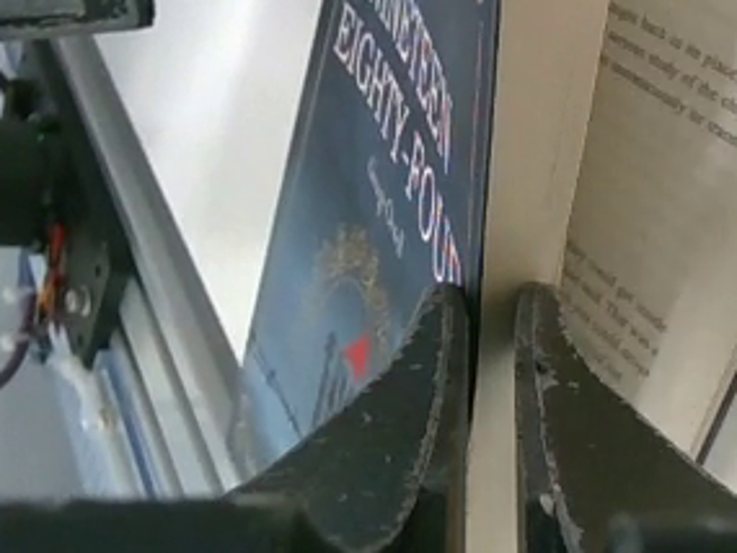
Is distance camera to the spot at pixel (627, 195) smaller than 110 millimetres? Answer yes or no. No
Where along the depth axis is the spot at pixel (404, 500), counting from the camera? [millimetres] 77 millimetres from the camera.
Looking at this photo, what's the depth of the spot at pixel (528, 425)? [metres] The camera is 0.097 metres from the spot at pixel (528, 425).
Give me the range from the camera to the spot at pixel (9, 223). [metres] Close to 0.501 metres.
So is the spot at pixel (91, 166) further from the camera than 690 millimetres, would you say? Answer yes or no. No
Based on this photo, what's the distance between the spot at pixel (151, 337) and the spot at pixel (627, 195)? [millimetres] It comes to 279 millimetres.
